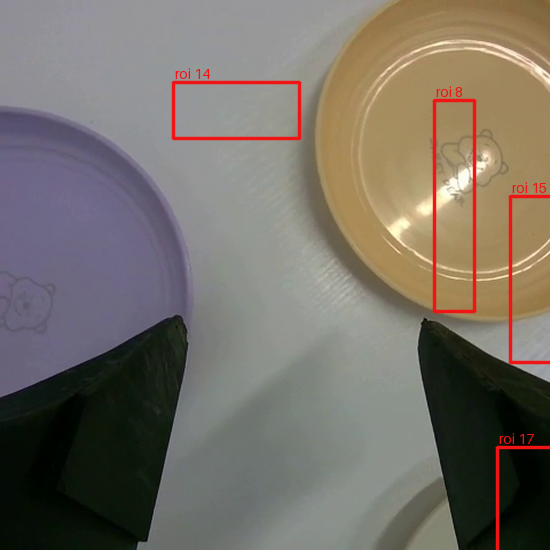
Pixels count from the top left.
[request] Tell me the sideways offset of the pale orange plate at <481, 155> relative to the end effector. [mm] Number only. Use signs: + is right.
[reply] +105
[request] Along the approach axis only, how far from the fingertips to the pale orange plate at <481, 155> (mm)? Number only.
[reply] 153
